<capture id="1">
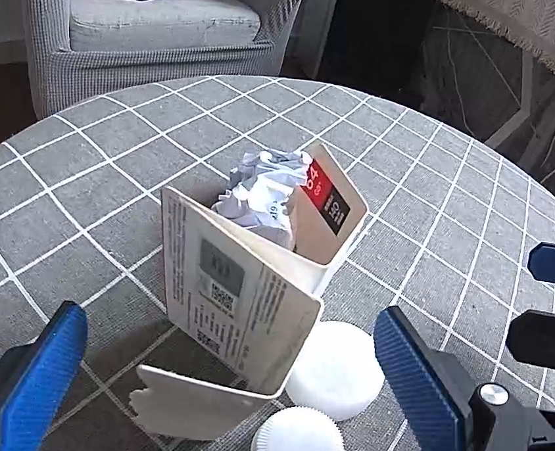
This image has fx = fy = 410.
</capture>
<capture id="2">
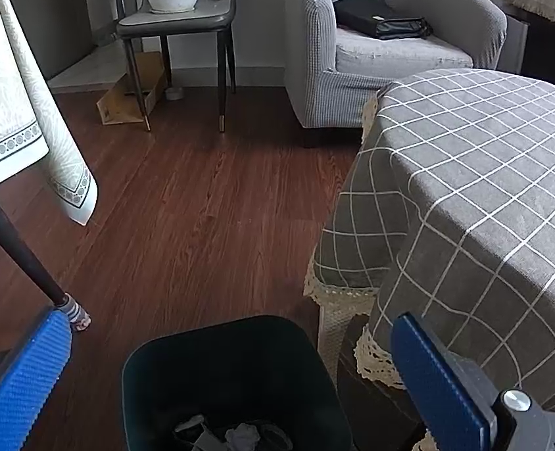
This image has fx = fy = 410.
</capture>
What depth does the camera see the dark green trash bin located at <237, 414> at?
60.9 centimeters.
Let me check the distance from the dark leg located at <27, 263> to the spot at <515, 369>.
71.4 centimeters.
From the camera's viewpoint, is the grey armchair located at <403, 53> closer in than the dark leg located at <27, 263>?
No.
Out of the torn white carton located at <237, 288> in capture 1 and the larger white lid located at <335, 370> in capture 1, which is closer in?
The torn white carton.
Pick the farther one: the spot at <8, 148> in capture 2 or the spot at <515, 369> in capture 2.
The spot at <8, 148> in capture 2.
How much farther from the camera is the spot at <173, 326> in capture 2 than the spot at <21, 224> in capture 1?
63.9 centimeters.
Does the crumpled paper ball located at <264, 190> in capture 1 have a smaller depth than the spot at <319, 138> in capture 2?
Yes.
